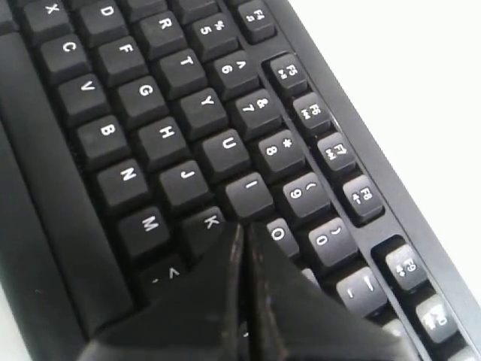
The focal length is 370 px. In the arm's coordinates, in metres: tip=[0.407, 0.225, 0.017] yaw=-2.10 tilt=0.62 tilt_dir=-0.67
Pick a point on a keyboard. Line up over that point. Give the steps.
Keyboard: pixel (159, 118)
Where the gripper would land: (242, 269)
Error right in the picture ≈ -0.032 m
Error up in the picture ≈ 0.054 m
Picture right, in the arm's axes = (cos(yaw), sin(yaw)) = (cos(-2.10), sin(-2.10)) = (-0.505, -0.863)
Picture up, in the arm's axes = (-sin(yaw), cos(yaw)) = (0.863, -0.505)
Move = error right × picture right + error up × picture up = -0.032 × (-0.505, -0.863) + 0.054 × (0.863, -0.505) = (0.063, 0.000) m
Target = tip + move = (0.407, 0.225) + (0.063, 0.000) = (0.470, 0.225) m
Distance to move = √(0.063² + 0.000²) = 0.063 m
Lined up before the move (within 0.02 m)? 0.063 ≥ 0.02, so no
